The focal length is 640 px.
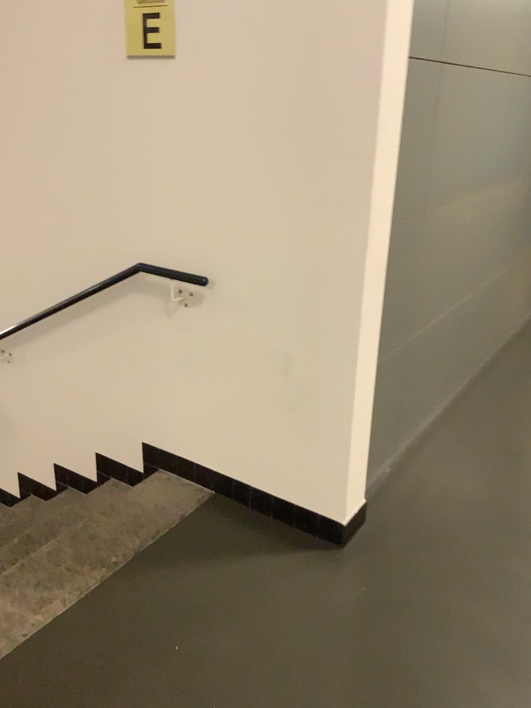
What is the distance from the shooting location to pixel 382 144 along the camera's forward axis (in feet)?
5.83

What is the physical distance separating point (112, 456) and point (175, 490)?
0.47 meters

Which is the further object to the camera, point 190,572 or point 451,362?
point 451,362

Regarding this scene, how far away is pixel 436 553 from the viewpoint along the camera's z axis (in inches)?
89.1

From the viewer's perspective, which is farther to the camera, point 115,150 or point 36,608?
point 115,150

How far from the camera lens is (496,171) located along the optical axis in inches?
120

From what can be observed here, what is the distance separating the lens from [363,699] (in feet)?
5.62

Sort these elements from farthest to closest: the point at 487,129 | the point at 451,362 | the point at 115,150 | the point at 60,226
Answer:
the point at 451,362, the point at 487,129, the point at 60,226, the point at 115,150

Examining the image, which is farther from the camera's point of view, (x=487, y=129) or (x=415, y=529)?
(x=487, y=129)

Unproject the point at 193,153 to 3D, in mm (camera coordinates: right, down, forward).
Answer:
(-238, -666, 2137)

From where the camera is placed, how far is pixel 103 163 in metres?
2.38

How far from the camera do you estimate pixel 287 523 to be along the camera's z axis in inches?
94.1

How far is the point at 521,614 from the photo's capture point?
6.61 ft

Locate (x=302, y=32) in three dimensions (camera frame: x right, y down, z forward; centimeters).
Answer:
(11, -91, 181)

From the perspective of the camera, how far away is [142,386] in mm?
2641

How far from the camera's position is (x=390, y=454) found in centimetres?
272

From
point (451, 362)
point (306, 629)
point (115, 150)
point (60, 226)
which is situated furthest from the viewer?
point (451, 362)

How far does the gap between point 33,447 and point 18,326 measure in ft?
2.10

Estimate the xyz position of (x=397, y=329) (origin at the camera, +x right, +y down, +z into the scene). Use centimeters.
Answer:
(51, -9, 248)

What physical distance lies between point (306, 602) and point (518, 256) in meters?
2.73

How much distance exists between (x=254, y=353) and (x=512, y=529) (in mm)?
1171

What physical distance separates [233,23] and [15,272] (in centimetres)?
154

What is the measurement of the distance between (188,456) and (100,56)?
1.52m
